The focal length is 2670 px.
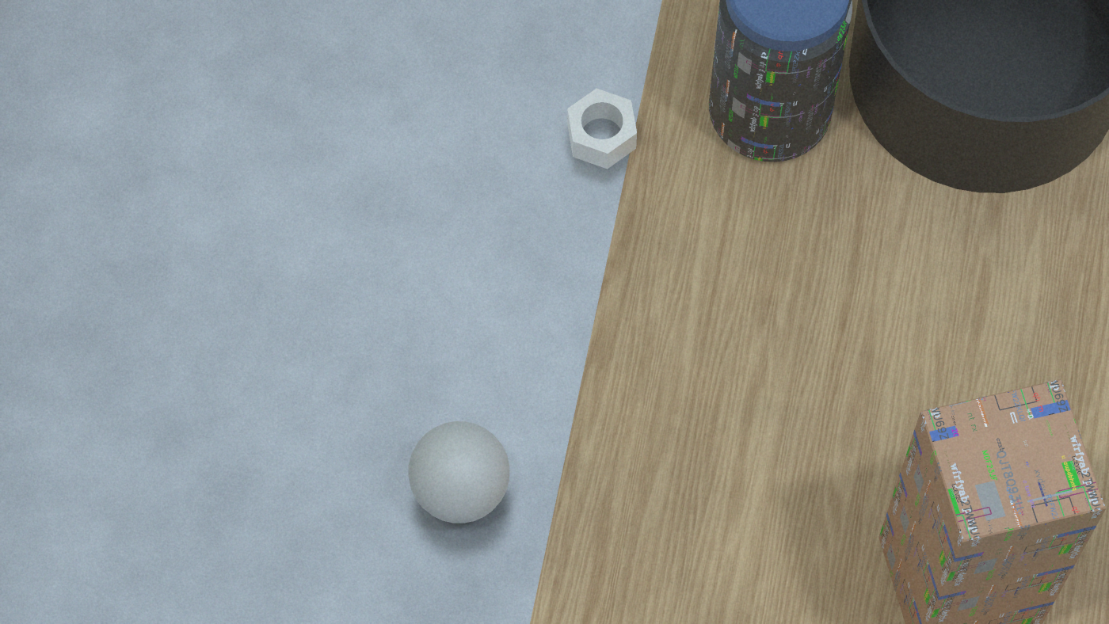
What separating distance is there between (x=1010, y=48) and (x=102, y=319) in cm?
57.0

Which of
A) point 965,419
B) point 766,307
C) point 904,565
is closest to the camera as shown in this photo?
point 965,419

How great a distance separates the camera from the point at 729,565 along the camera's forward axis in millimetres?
1497

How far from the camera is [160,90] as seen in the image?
63.82 inches

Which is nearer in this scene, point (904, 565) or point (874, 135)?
point (904, 565)

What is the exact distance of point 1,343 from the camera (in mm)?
1554

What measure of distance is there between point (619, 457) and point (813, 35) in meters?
0.263

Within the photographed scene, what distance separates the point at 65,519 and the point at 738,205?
1.422ft

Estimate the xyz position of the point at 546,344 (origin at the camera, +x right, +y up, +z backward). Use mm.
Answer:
(-4, -19, -1553)

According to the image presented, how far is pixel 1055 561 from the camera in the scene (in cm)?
137.2

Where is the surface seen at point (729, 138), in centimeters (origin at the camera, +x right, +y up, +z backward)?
(10.4, 10.3, -158.8)

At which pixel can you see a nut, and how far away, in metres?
(601, 109), 1.602 metres

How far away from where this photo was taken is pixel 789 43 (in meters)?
1.469

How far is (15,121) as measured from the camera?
161.3 centimetres

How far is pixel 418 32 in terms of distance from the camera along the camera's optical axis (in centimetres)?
163.7

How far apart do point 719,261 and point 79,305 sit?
1.234ft

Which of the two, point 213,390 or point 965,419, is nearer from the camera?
point 965,419

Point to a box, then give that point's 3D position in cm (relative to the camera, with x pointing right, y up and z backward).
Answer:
(990, 509), at (21.3, -9.7, -130.6)

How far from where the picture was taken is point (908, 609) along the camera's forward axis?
1464mm
